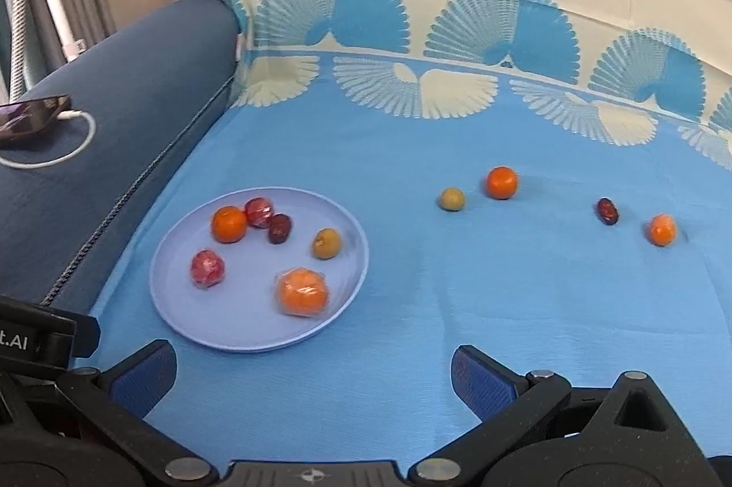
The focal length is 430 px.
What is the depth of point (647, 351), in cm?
29.2
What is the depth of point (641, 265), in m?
0.36
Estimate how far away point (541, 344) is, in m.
0.32
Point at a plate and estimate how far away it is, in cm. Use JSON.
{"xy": [181, 320], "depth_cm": 35.4}
